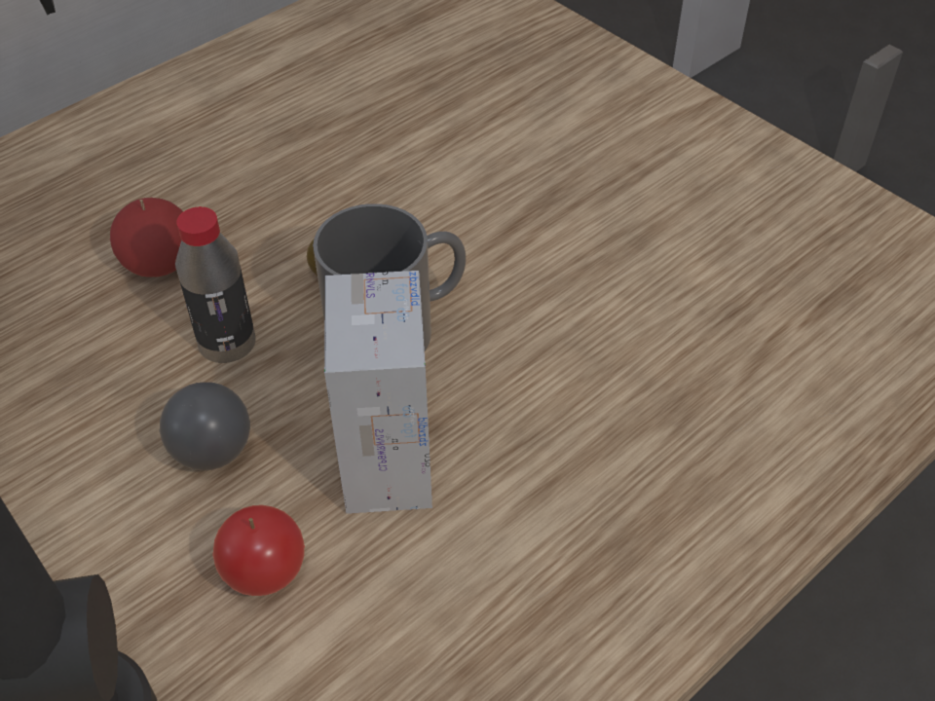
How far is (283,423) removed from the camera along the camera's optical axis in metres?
0.893

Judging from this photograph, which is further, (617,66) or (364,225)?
(617,66)

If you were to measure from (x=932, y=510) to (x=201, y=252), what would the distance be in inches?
57.28

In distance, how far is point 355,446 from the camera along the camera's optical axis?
77.5cm

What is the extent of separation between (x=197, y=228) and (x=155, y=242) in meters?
0.131

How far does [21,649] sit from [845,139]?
6.977 ft

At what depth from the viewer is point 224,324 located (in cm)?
90.2

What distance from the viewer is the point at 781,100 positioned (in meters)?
2.618

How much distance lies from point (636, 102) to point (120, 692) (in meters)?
0.765

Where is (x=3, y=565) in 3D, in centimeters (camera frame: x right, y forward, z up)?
(-21.9, 53.3, -10.1)

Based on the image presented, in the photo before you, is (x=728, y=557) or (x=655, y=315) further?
(x=655, y=315)

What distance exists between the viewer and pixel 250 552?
2.474 feet

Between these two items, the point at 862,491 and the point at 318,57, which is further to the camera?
the point at 318,57

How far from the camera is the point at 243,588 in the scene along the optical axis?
0.764 meters

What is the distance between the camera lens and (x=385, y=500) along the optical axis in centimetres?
82.8

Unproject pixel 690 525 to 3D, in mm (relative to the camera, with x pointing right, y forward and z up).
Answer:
(164, 830, -128)

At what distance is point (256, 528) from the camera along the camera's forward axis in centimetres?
76.2
